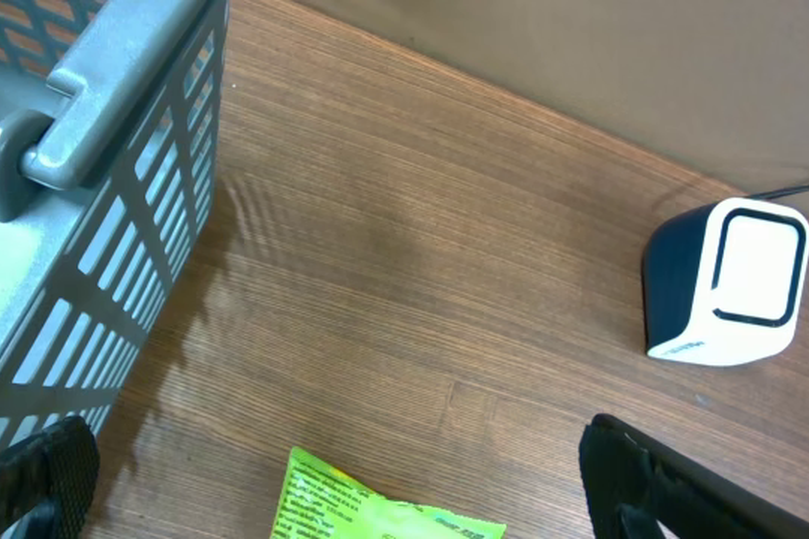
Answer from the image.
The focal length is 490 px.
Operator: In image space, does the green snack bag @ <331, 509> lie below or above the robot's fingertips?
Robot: Below.
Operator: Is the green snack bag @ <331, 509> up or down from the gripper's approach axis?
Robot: Down.
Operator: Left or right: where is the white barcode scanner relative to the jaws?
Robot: Right.
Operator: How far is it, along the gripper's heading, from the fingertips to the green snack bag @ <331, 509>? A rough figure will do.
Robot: 14 cm.
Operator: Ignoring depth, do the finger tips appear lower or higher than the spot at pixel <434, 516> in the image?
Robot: Higher.
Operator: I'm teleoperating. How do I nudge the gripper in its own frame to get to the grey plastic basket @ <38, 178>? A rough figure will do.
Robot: 7 cm to the left, 4 cm up and 4 cm forward.
